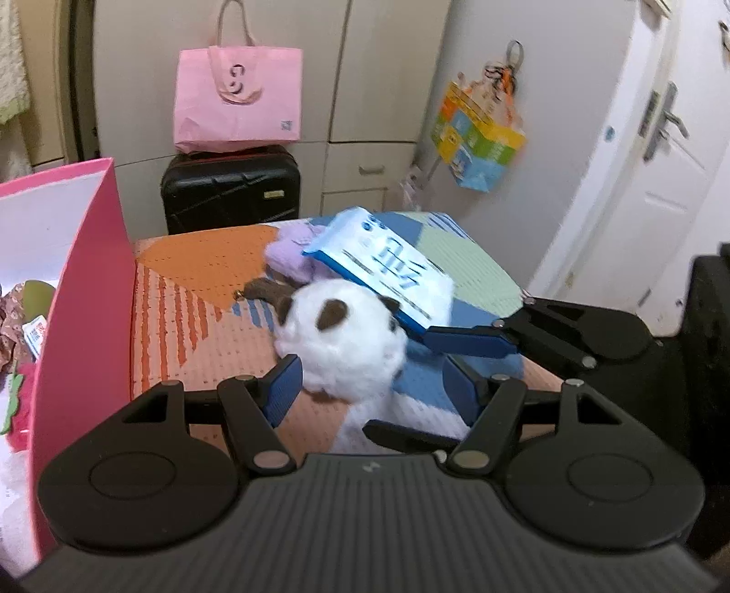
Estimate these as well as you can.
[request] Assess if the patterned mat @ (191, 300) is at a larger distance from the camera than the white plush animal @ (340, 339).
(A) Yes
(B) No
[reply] (A)
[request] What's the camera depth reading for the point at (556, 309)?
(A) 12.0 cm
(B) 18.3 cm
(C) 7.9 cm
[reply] (B)
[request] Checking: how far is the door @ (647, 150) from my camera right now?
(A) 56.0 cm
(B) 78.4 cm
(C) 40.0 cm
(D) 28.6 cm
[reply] (A)
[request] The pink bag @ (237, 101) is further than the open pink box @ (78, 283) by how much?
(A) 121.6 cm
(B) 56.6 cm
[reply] (B)
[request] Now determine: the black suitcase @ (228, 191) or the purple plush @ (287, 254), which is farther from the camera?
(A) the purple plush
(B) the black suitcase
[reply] (B)
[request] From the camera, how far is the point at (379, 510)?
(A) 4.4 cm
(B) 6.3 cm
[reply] (A)
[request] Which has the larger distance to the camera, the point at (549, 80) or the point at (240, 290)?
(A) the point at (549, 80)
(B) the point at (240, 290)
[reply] (A)
